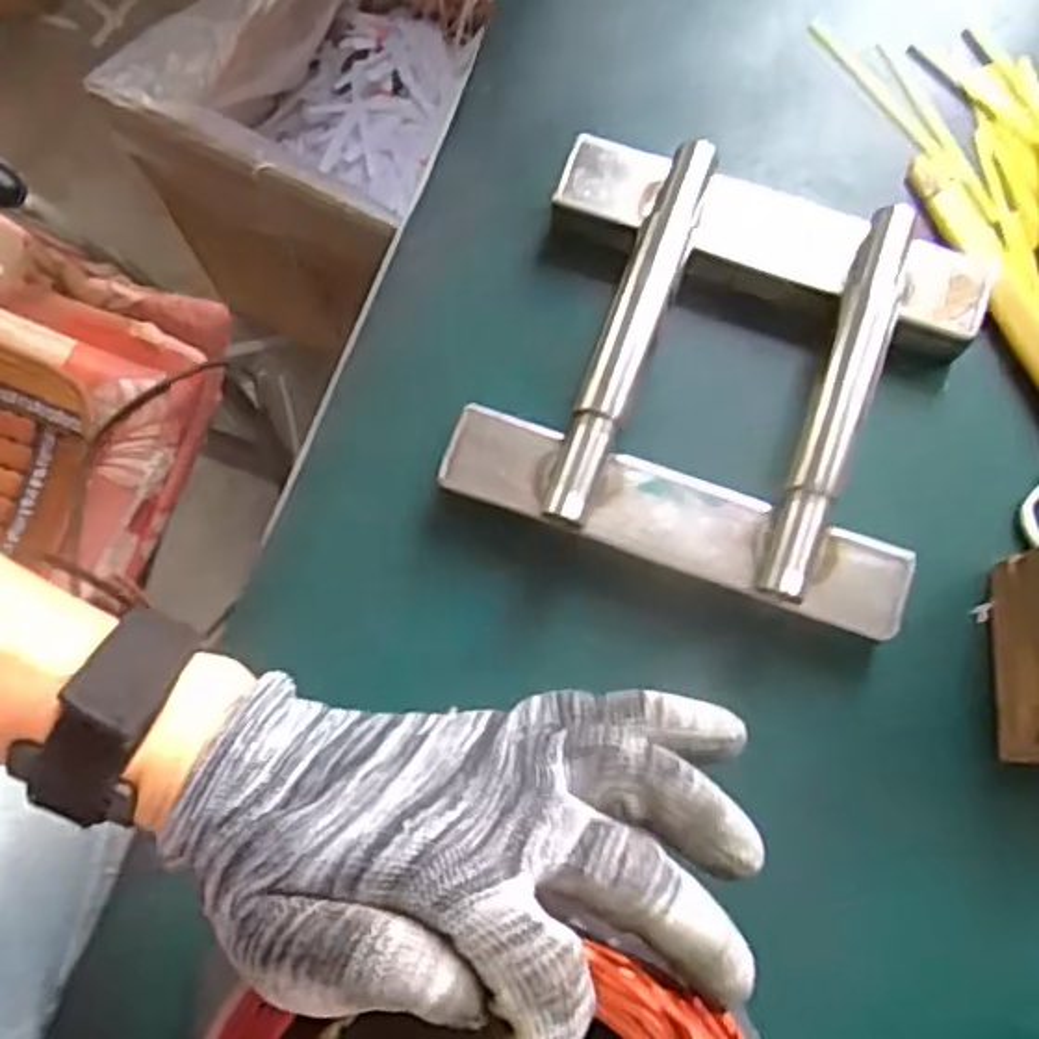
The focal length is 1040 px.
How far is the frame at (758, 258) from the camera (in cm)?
45.3
